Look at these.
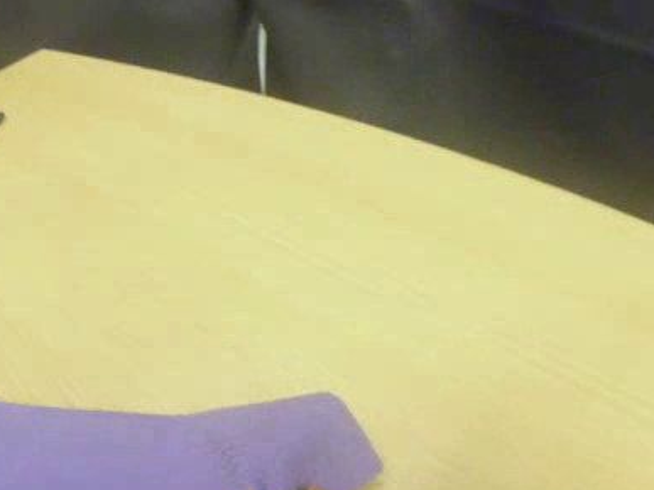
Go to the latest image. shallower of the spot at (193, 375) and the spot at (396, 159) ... The spot at (193, 375).
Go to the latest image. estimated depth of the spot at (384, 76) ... 55.7 centimeters.
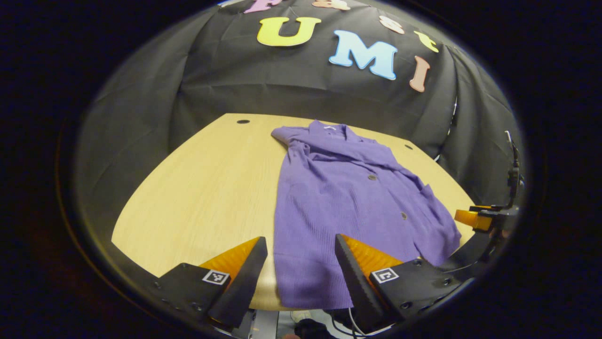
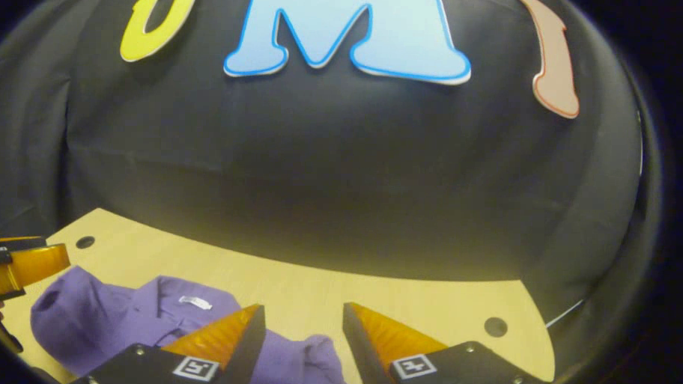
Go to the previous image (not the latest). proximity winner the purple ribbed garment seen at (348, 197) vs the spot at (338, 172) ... The purple ribbed garment seen at (348, 197).
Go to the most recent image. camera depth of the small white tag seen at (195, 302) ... 25.4 centimeters.
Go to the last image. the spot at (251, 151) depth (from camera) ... 34.2 centimeters.
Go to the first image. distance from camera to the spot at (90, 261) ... 24.1 centimeters.
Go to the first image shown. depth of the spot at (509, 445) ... 16.1 centimeters.
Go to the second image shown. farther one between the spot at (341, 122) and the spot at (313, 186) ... The spot at (341, 122).
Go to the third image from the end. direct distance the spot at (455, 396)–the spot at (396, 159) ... 15.5 centimeters.
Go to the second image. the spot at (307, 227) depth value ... 22.2 centimeters.
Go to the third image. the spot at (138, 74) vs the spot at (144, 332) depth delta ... 13.5 centimeters.
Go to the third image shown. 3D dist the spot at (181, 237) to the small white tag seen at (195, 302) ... 22.5 centimeters.
